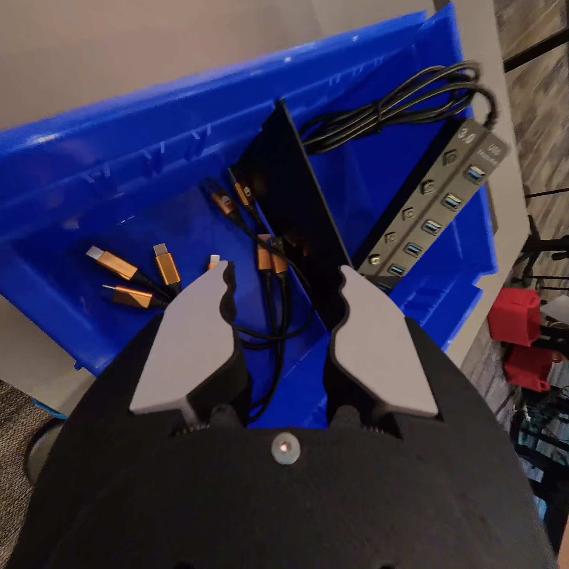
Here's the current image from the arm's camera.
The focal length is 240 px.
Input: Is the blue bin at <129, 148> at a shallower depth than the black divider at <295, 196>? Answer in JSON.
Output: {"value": true}
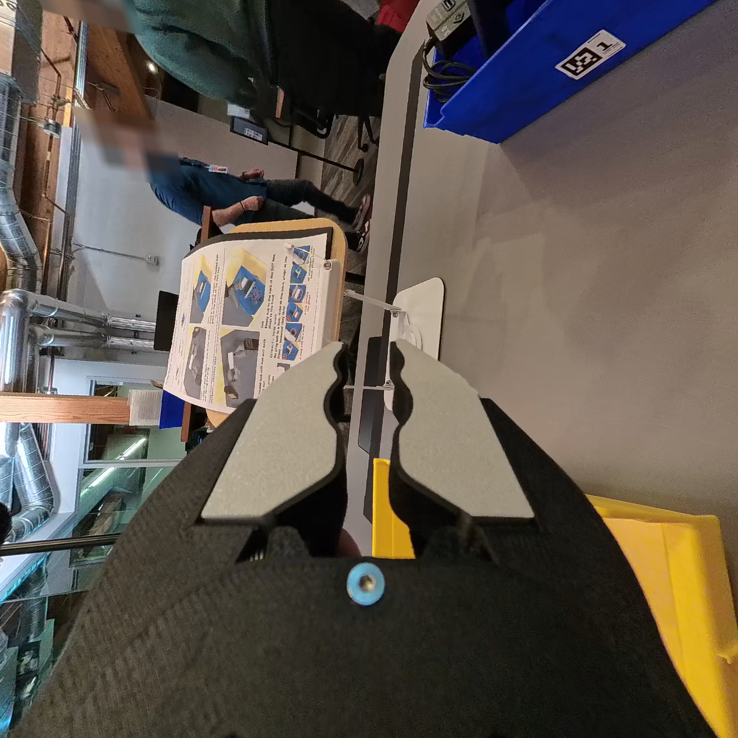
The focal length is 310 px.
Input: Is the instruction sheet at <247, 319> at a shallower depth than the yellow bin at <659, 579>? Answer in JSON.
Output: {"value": false}
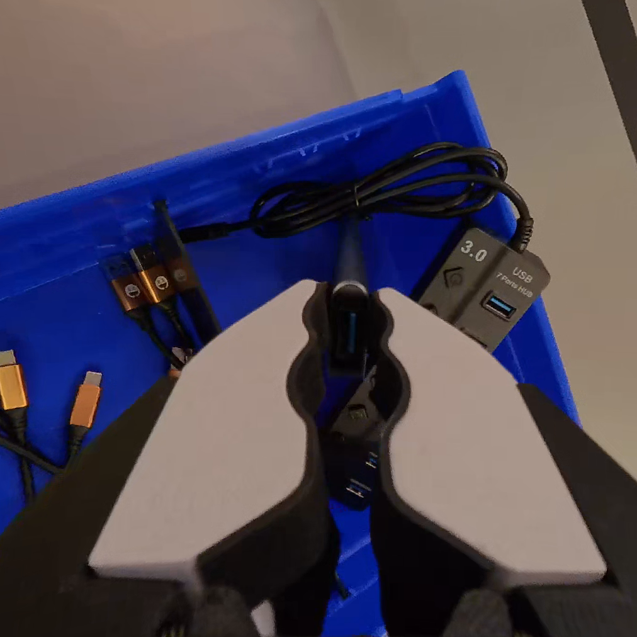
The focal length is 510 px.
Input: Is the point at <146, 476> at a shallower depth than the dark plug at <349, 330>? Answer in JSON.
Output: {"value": true}
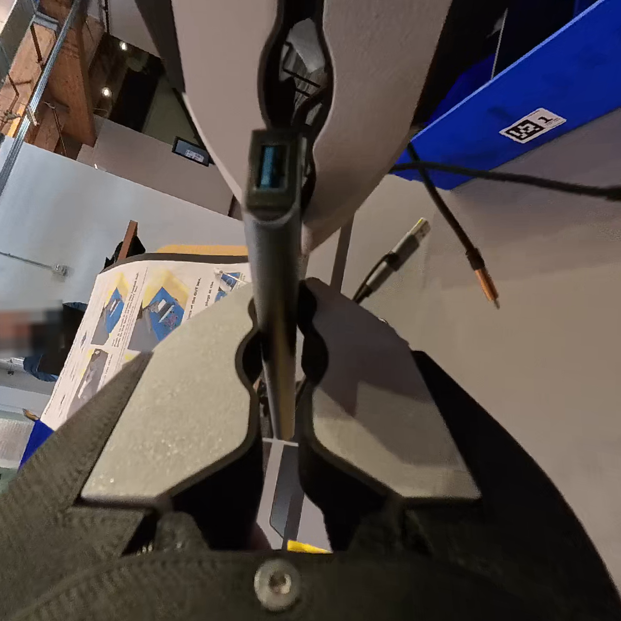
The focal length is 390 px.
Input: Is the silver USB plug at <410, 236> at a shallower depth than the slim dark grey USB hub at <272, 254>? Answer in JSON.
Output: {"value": false}
